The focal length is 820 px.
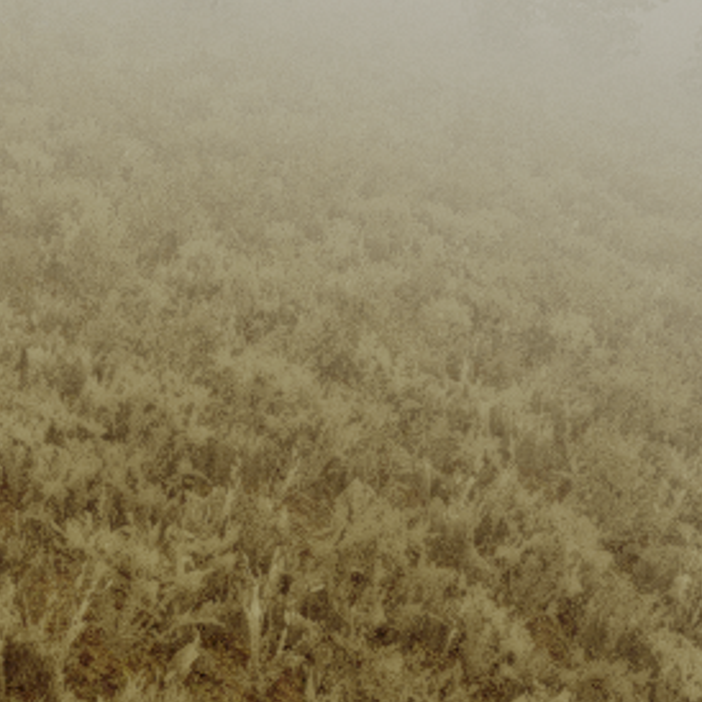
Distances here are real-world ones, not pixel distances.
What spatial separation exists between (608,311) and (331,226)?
2667 mm

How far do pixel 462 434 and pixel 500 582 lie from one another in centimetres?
107

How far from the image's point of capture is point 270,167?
8.90 m

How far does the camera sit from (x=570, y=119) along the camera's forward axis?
16.0 meters

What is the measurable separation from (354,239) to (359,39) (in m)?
13.1

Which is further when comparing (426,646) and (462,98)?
(462,98)

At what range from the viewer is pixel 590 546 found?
15.9 feet

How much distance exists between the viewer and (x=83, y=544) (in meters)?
3.57

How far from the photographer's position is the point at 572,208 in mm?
11245

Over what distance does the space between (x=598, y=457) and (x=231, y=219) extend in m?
3.90

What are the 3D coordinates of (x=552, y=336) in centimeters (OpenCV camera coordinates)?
(168, -19, 766)

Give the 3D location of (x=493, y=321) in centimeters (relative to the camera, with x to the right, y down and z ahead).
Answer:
(123, -33, 787)

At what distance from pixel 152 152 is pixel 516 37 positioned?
60.9ft

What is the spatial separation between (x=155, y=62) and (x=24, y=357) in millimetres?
8220

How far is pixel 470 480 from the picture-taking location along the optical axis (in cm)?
520

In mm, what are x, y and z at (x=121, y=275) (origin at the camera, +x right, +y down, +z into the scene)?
(-1786, -583, 6204)

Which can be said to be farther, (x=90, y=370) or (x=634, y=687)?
(x=90, y=370)

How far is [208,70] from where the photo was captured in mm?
12721

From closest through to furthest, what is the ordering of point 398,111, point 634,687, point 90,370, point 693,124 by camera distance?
point 634,687 → point 90,370 → point 398,111 → point 693,124

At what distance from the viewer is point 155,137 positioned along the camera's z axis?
9253 millimetres

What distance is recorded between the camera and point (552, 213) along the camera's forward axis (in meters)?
10.8

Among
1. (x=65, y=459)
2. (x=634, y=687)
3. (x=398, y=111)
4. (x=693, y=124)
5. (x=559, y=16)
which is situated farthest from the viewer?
(x=559, y=16)

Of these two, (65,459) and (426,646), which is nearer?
(65,459)
